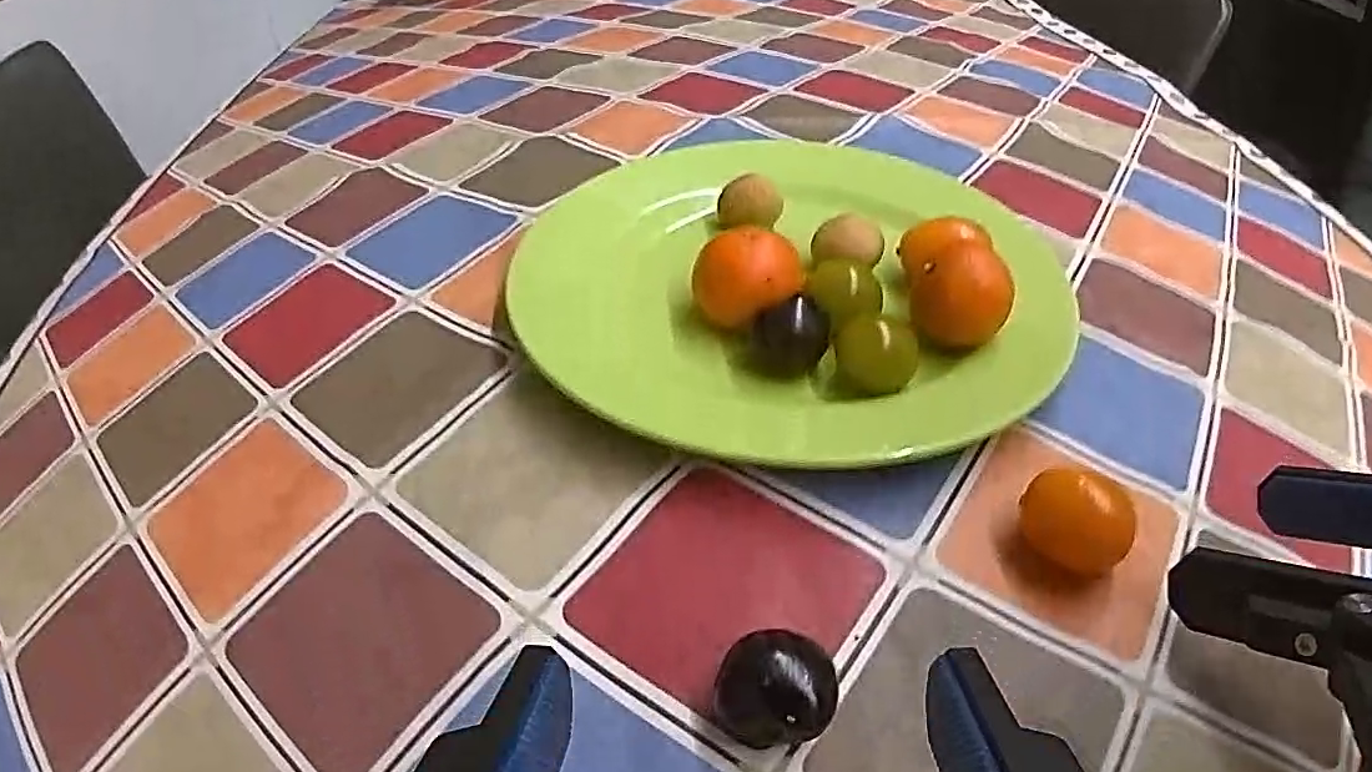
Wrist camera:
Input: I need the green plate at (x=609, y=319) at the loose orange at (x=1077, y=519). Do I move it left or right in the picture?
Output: right
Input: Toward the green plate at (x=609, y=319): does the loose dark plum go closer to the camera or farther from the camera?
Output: farther
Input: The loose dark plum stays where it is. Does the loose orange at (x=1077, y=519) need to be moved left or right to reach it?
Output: left
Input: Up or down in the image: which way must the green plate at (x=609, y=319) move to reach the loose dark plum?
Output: down
